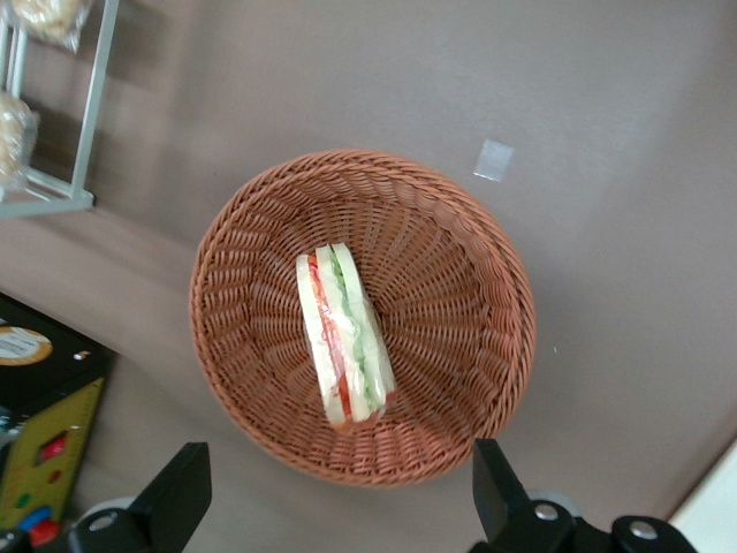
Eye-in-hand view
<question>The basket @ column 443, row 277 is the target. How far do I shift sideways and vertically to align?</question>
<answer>right: 7.7 centimeters, up: 1.9 centimeters</answer>
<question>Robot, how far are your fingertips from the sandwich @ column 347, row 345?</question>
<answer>roughly 16.8 centimeters</answer>
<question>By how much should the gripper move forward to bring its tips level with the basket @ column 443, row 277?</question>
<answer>roughly 23.7 centimeters</answer>
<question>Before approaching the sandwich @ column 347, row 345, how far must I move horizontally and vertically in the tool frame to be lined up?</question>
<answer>left: 0.5 centimeters, down: 2.1 centimeters</answer>
